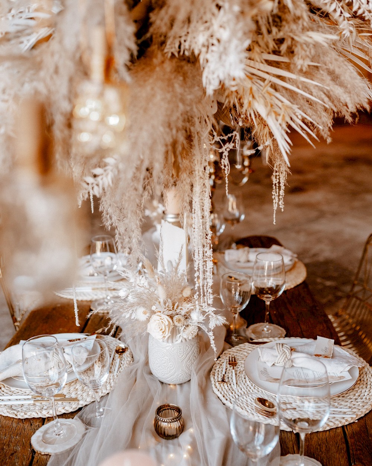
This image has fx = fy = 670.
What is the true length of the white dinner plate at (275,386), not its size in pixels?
about 0.9 feet
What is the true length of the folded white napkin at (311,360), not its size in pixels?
about 0.8 feet
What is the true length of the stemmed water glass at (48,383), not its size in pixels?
about 0.8 feet
